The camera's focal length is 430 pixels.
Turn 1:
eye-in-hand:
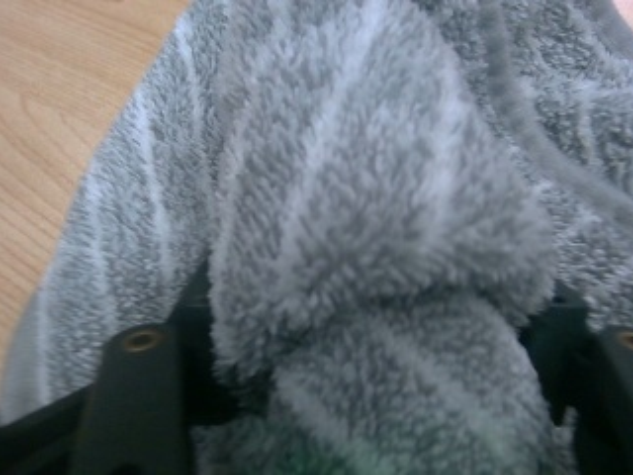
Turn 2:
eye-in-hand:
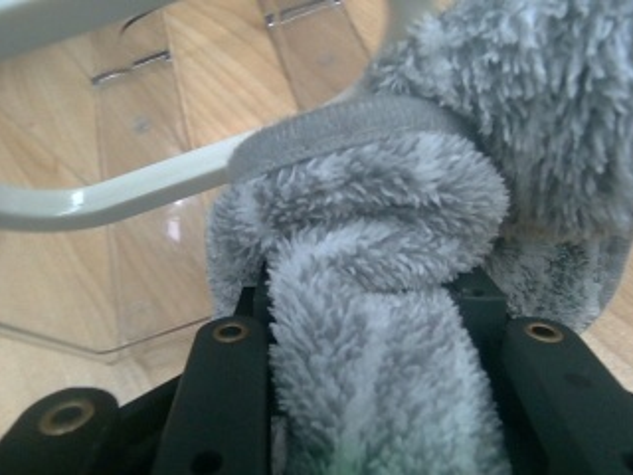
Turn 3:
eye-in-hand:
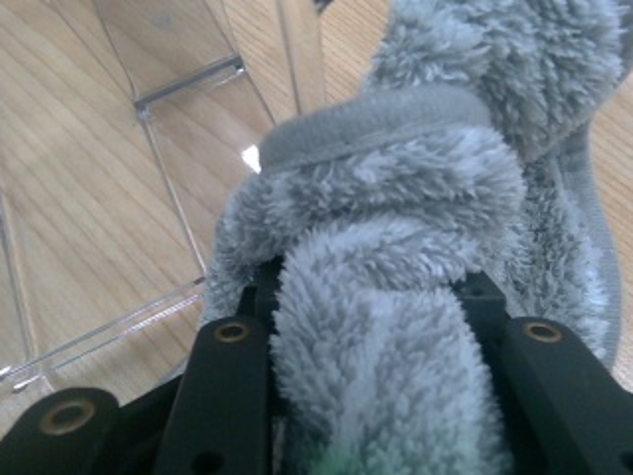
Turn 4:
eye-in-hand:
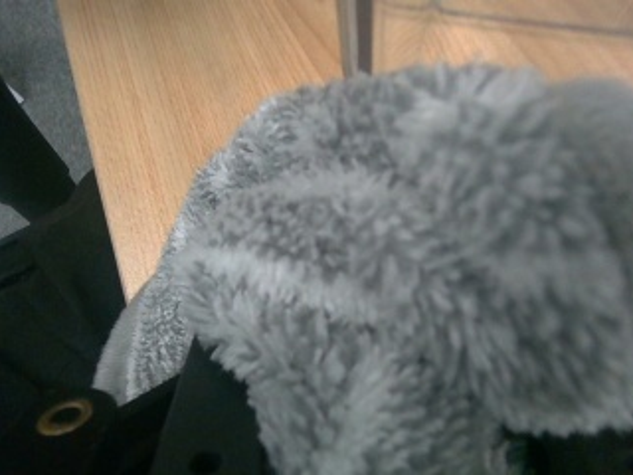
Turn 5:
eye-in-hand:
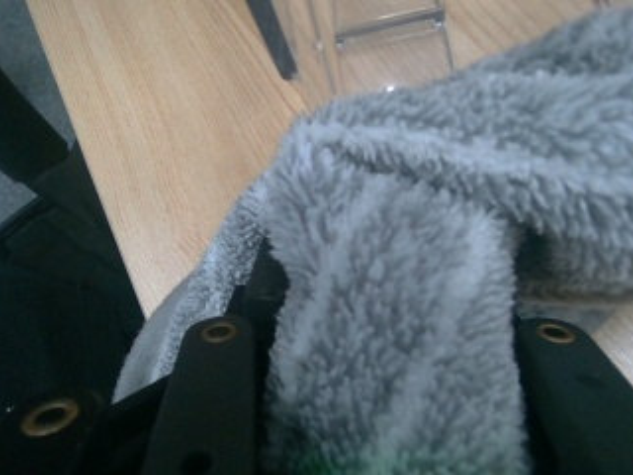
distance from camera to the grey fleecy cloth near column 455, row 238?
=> 2.8in.
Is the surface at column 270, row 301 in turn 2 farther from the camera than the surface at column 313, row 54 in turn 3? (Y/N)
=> N.
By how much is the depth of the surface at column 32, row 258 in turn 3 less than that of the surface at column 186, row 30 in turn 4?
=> 1.1in.
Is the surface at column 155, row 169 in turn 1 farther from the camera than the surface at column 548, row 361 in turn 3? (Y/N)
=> Y.
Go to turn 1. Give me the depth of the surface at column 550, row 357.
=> 2.9in.
